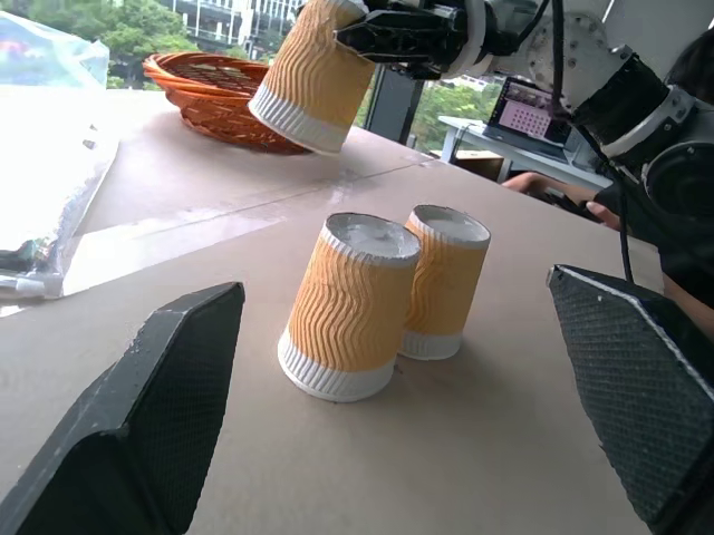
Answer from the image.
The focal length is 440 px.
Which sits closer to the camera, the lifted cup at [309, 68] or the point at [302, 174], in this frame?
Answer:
The lifted cup at [309, 68].
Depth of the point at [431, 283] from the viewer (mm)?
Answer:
260 mm.
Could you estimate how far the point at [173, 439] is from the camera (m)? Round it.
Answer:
0.07 m.
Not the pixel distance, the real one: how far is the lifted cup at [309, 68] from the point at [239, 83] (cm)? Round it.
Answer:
33 cm.
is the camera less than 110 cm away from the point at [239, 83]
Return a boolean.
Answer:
True
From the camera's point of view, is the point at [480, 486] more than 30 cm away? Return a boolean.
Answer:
False
